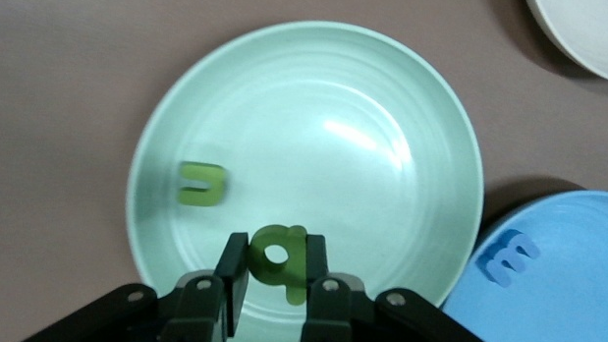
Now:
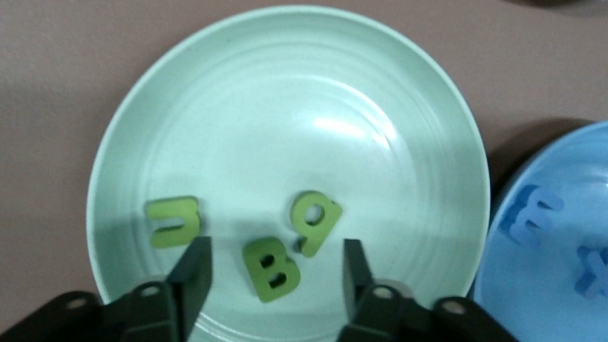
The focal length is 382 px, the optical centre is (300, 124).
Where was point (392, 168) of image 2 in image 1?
[398, 185]
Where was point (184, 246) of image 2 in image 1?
[203, 207]
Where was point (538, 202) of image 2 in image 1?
[517, 247]
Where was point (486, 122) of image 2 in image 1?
[490, 165]
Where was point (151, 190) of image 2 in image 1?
[188, 152]
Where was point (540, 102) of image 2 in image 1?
[542, 159]
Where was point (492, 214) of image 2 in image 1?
[476, 246]
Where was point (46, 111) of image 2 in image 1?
[115, 62]
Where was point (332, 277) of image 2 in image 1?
hidden
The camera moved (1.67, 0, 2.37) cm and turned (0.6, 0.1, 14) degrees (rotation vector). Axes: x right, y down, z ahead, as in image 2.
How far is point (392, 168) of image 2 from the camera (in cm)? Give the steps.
In image 1: (398, 185)
Lens distortion: small
Corrected for the turn = (398, 185) rotated by (-0.6, -0.1, -14) degrees = (410, 164)
Disparity in x = 410 - 392 = 18 px
Pixels from centre = 410 - 300 = 110 px
Depth = (focal length * move right - pixels from centre * move ahead) / disparity = (382 * 1.67 - 110 * 2.37) / 18 = (637.94 - 260.7) / 18 = 377.24 / 18 = 21.0 cm
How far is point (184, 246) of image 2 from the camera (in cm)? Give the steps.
In image 1: (203, 207)
Lens distortion: small
Corrected for the turn = (203, 207) rotated by (-0.6, -0.1, -14) degrees = (226, 232)
Disparity in x = 226 - 184 = 42 px
Pixels from centre = 226 - 300 = -74 px
Depth = (focal length * move right - pixels from centre * move ahead) / disparity = (382 * 1.67 - (-74) * 2.37) / 42 = (637.94 - (-175.38)) / 42 = 813.32 / 42 = 19.4 cm
